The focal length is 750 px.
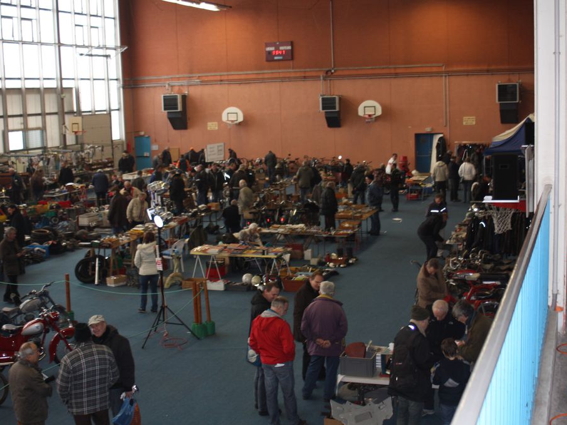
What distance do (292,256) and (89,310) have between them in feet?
14.0

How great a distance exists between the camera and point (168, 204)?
17833mm

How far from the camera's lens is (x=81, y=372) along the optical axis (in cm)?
606

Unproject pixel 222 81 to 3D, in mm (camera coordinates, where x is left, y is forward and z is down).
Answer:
(2373, 29085, -5137)

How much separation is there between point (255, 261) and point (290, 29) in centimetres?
1638

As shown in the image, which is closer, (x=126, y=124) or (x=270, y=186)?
(x=270, y=186)

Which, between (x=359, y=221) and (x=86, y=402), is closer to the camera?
(x=86, y=402)

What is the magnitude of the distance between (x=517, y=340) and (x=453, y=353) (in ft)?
11.5

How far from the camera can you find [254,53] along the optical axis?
93.1 feet

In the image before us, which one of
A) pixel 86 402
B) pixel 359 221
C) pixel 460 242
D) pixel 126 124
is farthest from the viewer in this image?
pixel 126 124

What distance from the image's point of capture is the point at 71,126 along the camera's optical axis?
2671 centimetres

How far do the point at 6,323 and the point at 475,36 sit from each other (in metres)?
20.7

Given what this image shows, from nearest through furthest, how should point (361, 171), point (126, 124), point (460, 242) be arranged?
point (460, 242), point (361, 171), point (126, 124)

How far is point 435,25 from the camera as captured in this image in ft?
84.4

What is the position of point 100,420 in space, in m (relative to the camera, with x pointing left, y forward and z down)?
(1.55, 6.30, 1.77)

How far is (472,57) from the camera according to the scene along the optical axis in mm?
25400

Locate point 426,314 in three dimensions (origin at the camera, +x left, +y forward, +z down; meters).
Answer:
(-1.18, 6.15, 0.84)

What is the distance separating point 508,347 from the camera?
92.8 inches

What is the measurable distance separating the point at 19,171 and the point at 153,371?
18.2 meters

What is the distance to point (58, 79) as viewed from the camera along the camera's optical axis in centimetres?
2702

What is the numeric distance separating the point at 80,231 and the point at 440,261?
796 centimetres

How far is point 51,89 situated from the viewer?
26890 mm

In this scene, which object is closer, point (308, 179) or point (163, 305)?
point (163, 305)
